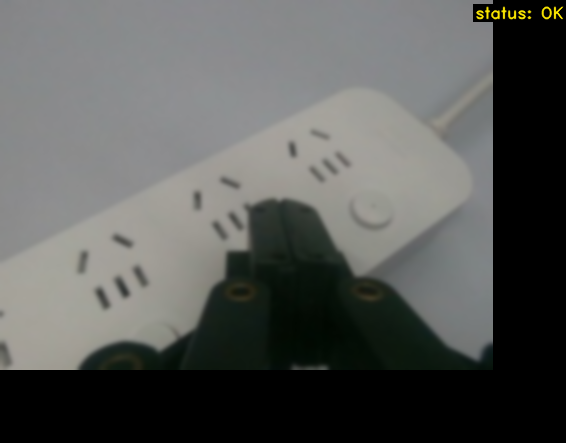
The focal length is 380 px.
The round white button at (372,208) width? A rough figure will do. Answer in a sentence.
The round white button at (372,208) is approximately 14 mm in width.
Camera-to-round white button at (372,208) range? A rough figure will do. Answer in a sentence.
The round white button at (372,208) is at a depth of 129 mm.
